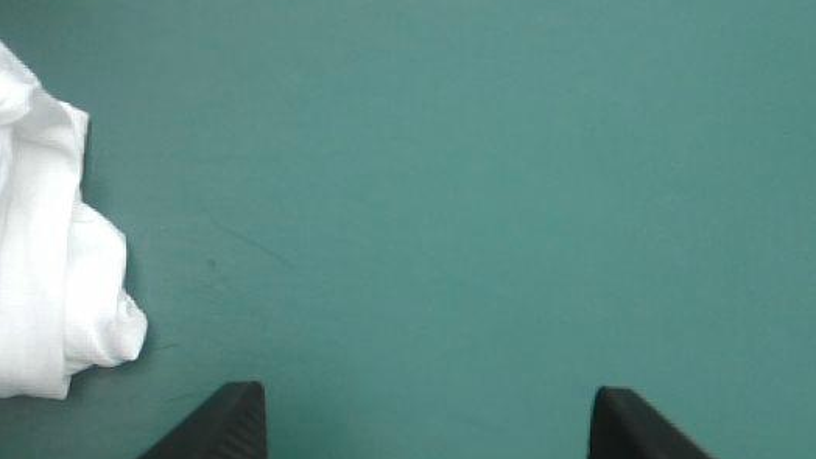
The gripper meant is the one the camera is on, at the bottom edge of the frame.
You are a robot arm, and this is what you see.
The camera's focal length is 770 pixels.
Counting only the direction the gripper points, the T-shirt near column 2, row 259 is ahead of the jaw tips by 0.178 m.
To center on the T-shirt near column 2, row 259, the arm must translate left.
